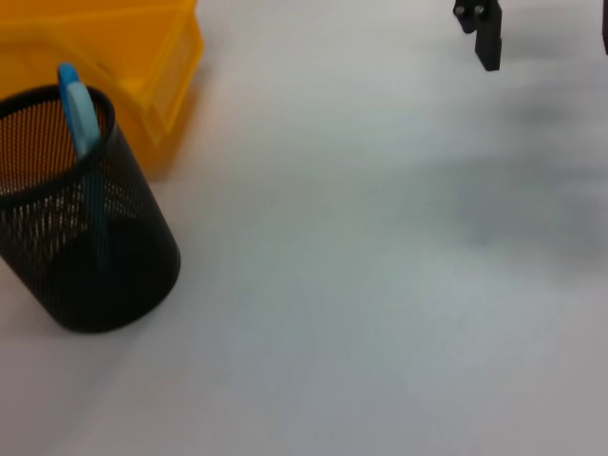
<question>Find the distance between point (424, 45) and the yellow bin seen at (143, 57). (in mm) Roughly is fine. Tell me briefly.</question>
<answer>The distance separating point (424, 45) and the yellow bin seen at (143, 57) is roughly 223 millimetres.</answer>
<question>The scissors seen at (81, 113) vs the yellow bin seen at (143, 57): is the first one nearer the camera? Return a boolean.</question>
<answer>true</answer>
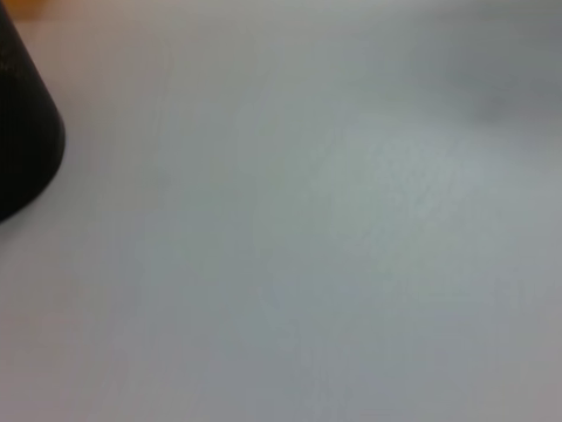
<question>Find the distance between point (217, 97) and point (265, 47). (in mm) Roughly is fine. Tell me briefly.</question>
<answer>The distance separating point (217, 97) and point (265, 47) is roughly 35 millimetres.</answer>
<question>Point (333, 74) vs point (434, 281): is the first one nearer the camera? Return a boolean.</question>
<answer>false</answer>
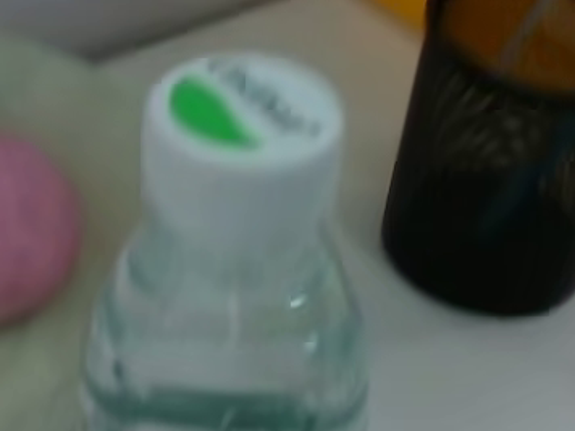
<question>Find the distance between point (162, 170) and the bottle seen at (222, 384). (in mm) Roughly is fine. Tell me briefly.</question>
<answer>The distance separating point (162, 170) and the bottle seen at (222, 384) is roughly 43 millimetres.</answer>
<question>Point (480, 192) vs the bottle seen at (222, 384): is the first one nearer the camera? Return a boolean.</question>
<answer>false</answer>
